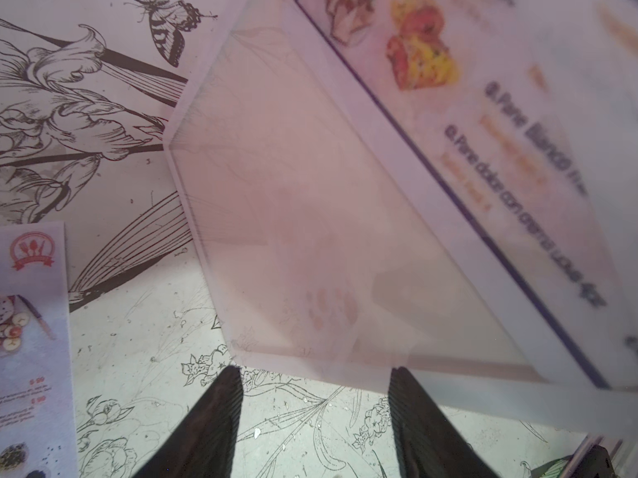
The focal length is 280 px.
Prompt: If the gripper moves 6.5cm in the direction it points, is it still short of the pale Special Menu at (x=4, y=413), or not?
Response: no

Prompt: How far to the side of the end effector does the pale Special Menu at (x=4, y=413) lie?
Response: 6.9in left

